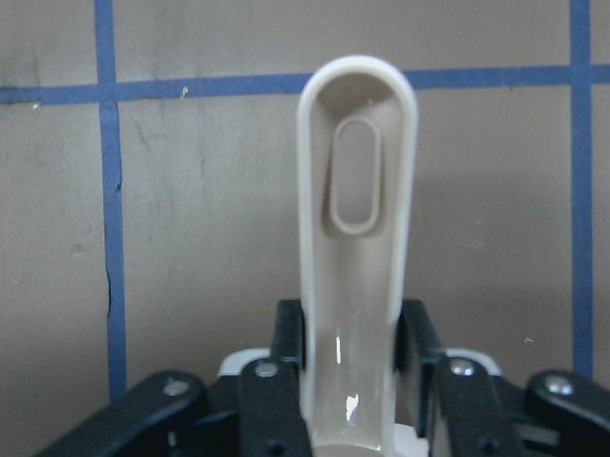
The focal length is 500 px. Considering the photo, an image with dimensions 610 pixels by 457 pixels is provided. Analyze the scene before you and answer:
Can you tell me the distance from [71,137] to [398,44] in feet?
0.570

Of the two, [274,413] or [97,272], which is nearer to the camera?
[274,413]

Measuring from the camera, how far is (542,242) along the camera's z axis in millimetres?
238

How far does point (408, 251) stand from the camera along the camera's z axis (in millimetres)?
244

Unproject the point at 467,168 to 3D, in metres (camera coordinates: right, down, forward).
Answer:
(0.079, -0.029, 0.240)

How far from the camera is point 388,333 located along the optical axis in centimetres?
15.1

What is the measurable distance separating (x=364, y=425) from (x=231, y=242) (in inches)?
4.64

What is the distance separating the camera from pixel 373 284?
0.162 meters

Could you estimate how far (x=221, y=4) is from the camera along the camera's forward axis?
0.249 meters

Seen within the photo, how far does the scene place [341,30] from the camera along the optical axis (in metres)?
0.244

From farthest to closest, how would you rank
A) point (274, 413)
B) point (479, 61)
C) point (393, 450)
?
point (479, 61)
point (393, 450)
point (274, 413)

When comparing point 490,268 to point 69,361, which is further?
point 69,361

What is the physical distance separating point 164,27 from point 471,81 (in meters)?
0.157

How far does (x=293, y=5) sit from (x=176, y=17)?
60 millimetres

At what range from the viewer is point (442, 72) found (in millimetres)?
240

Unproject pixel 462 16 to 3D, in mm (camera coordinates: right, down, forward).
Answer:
(76, -103, 238)

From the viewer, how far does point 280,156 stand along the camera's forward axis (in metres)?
0.249

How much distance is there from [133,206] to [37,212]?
0.173 feet

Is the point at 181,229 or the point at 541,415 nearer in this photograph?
the point at 541,415

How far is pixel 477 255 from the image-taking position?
241 millimetres

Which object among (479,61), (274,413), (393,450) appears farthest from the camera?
(479,61)

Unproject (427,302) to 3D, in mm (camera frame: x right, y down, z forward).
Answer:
(60, 36, 244)
